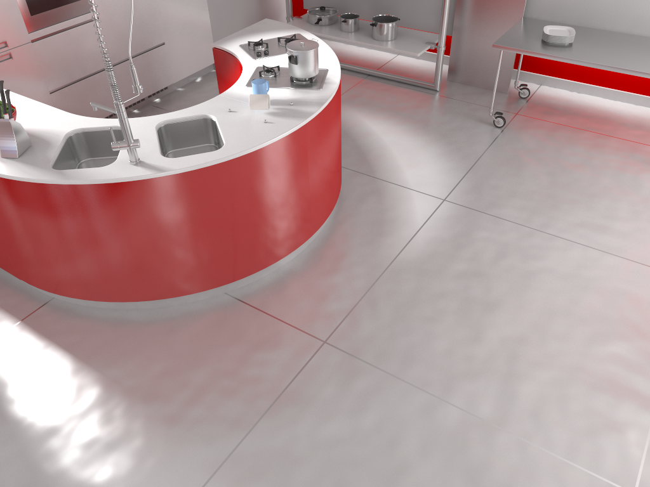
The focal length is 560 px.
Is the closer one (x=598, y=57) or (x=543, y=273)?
(x=543, y=273)

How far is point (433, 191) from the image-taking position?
3.97 meters

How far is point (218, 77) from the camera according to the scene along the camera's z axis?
4002 mm

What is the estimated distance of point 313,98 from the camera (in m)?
3.16

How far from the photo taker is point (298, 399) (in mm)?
2665

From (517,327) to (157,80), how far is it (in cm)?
383

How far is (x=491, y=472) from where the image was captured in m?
2.36

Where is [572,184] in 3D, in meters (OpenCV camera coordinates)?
(1.75, -0.42, 3.99)

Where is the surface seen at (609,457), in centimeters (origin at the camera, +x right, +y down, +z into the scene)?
(121, 91, 240)

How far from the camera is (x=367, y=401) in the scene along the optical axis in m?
2.64

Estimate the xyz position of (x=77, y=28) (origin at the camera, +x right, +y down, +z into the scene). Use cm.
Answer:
(-189, -164, 428)

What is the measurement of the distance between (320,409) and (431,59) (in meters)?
4.25

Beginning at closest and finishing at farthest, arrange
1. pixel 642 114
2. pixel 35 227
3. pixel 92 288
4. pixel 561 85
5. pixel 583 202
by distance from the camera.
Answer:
pixel 35 227 < pixel 92 288 < pixel 583 202 < pixel 642 114 < pixel 561 85

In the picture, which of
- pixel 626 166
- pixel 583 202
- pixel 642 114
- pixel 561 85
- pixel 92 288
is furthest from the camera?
pixel 561 85

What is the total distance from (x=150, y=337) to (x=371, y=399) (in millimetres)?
1214

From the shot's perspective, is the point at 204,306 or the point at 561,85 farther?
the point at 561,85

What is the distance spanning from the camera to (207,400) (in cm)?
267

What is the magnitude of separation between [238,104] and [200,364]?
1420 millimetres

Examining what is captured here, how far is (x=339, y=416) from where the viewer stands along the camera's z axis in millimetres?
2584

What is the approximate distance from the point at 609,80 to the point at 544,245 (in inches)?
92.5

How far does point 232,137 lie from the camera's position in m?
2.83

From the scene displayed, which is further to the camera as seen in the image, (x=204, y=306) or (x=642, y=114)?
(x=642, y=114)

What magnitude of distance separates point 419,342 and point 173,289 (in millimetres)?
1337
